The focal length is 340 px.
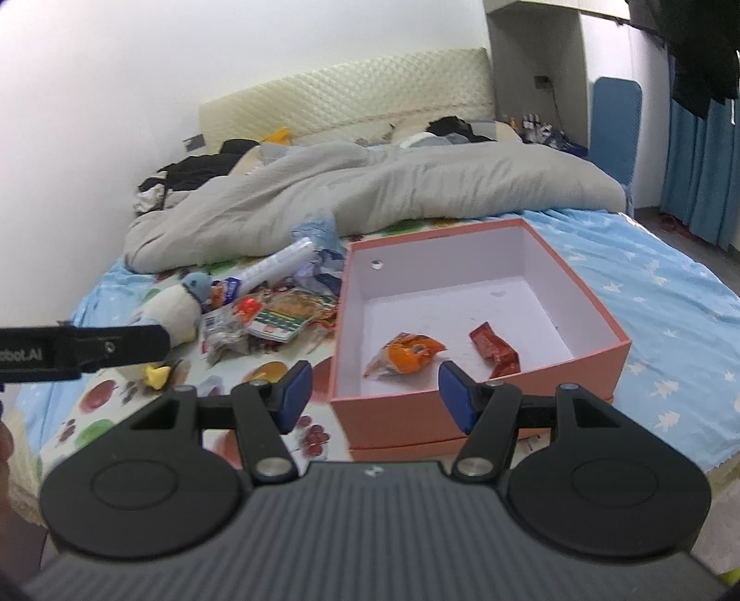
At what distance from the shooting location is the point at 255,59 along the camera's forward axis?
1.71 metres

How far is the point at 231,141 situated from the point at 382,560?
6.426 ft

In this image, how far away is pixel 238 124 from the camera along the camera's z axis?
1842 mm

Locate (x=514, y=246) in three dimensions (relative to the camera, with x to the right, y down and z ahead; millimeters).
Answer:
(248, -71, 577)

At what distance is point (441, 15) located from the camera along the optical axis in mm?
1566

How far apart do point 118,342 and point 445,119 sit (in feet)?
5.86

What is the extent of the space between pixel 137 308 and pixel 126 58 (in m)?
2.07

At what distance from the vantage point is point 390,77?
173.1cm

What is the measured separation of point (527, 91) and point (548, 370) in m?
2.11

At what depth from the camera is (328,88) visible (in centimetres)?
176.8

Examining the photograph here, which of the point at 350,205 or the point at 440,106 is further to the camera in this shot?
the point at 440,106

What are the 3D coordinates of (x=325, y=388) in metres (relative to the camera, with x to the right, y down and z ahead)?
(-0.072, 0.146, 0.473)

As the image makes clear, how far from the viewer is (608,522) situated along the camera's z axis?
0.04m

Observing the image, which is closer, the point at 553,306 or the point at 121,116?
the point at 553,306

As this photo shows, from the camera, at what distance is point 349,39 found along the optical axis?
1.67 metres

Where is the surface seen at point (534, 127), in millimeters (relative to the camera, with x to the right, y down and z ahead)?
(998, -1000, 1835)

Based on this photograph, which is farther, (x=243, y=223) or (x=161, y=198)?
(x=161, y=198)

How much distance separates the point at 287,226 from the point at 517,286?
56.4 centimetres

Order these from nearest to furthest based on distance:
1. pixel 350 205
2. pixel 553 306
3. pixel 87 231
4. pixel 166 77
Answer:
pixel 553 306, pixel 350 205, pixel 87 231, pixel 166 77

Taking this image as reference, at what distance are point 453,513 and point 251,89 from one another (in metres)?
2.25

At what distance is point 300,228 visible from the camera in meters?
0.81

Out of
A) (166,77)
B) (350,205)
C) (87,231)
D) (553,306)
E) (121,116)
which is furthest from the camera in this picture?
(166,77)

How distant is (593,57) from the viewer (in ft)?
4.02
